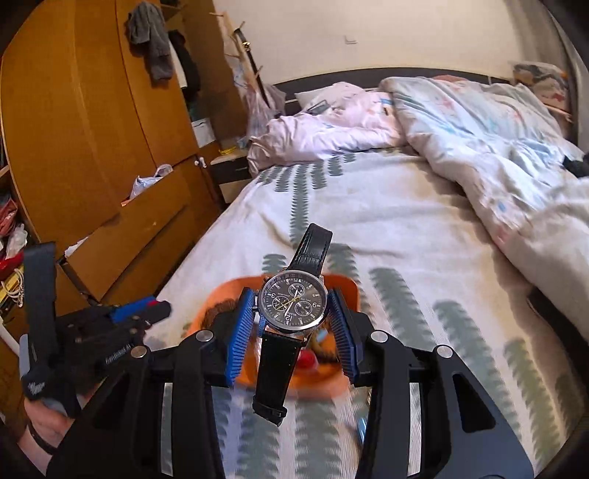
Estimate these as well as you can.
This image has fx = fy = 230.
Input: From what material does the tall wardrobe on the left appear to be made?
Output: Wood or wood-effect board
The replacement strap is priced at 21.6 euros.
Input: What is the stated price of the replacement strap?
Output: The replacement strap is priced at 21.6 euros.
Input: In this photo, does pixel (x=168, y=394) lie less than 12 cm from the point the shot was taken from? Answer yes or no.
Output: no
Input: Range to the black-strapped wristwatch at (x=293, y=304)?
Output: 11.1 cm
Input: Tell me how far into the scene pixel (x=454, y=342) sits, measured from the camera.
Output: 19.4 cm
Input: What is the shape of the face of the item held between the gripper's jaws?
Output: Round
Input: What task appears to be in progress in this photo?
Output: Gripping and lifting a wristwatch
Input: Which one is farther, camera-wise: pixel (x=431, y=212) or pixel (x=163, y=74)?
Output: pixel (x=163, y=74)
